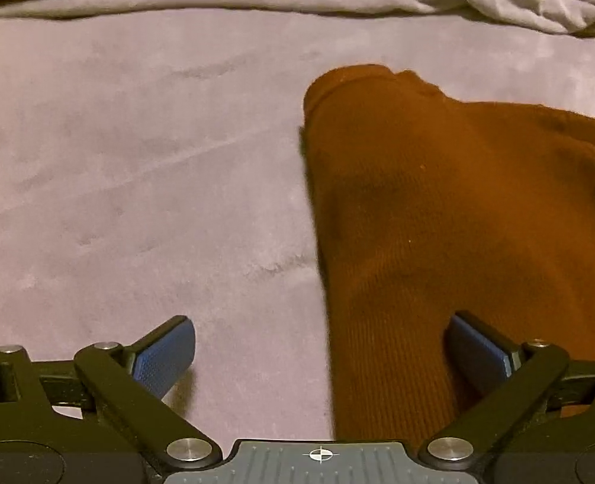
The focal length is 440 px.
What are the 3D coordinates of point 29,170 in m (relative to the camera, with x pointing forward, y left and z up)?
(0.237, 0.167, 0.042)

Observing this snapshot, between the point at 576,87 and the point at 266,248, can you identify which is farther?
the point at 576,87

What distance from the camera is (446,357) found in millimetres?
137

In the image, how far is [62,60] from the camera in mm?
310

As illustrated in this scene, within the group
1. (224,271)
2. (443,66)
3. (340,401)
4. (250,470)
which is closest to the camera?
(250,470)

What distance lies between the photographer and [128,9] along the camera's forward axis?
365mm

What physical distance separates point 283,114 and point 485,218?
16.6 cm

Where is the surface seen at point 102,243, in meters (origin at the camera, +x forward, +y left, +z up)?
(0.212, 0.100, -0.002)

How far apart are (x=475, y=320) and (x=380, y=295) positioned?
39 mm

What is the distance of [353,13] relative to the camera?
0.407 meters

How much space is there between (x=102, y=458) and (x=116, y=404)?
18 mm

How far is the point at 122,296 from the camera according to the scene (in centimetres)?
19.5

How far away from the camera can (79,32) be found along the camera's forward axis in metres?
0.340

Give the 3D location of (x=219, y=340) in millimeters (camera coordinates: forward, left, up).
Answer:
(188, 34, -43)

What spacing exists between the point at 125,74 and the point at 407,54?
0.787ft

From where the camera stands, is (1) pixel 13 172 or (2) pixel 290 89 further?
(2) pixel 290 89

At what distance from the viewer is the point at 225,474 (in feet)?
0.187

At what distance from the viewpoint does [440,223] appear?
0.544 ft

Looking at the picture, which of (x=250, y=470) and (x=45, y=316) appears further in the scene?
(x=45, y=316)

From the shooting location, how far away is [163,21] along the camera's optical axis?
1.152 ft

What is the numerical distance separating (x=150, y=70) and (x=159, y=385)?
0.862 feet

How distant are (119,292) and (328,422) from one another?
11.0cm

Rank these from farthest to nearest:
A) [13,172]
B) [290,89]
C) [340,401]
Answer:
[290,89]
[13,172]
[340,401]
